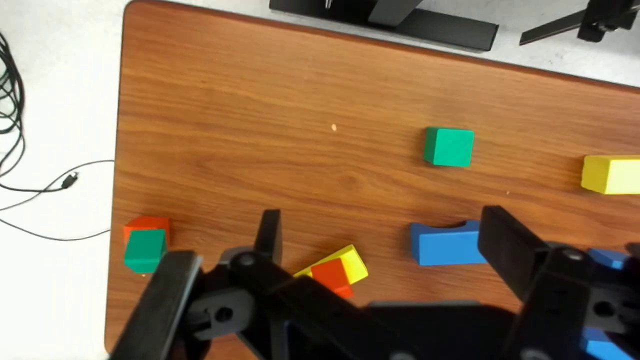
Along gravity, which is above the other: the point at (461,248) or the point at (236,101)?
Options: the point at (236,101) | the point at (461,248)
the point at (461,248)
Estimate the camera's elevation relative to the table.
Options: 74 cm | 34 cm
34 cm
